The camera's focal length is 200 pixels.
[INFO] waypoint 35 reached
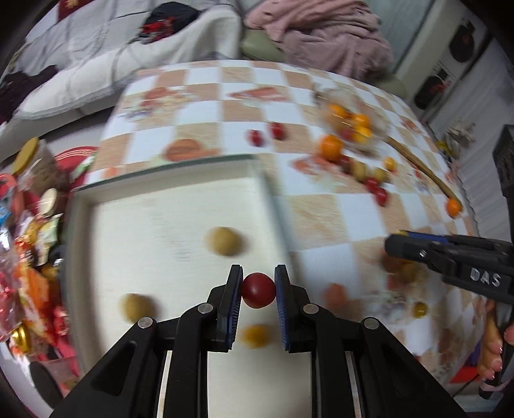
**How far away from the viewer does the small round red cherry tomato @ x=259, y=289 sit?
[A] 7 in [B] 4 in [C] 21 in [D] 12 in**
B

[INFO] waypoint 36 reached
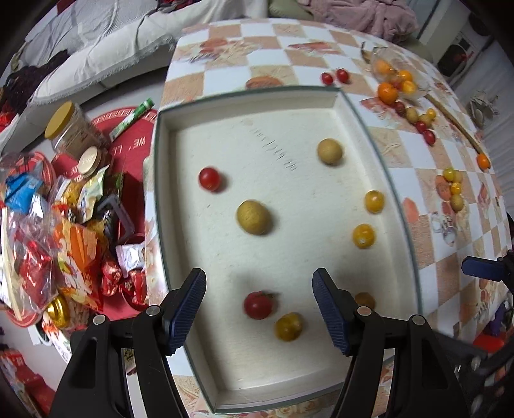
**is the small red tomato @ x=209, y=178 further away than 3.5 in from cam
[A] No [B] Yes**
B

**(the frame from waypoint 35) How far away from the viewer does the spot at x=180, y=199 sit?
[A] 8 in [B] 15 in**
A

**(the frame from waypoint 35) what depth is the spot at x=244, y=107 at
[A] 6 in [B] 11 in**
B

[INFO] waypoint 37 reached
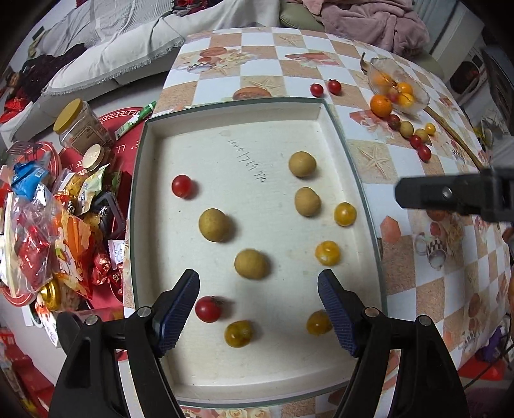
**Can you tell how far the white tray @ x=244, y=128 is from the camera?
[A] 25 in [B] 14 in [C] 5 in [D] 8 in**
D

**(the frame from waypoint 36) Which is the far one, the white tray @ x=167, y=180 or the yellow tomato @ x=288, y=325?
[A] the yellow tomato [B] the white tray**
B

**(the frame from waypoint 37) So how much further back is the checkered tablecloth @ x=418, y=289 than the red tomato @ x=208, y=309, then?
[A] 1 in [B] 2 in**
A

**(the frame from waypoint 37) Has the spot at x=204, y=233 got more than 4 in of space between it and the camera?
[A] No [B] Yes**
B

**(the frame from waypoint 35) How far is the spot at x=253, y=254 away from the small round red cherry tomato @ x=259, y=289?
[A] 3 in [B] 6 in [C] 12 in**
A

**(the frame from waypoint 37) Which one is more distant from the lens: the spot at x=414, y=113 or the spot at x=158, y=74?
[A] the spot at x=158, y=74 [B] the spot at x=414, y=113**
A

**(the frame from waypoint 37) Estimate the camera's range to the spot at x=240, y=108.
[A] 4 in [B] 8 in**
B

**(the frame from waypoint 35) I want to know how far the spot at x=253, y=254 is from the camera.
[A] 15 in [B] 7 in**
B

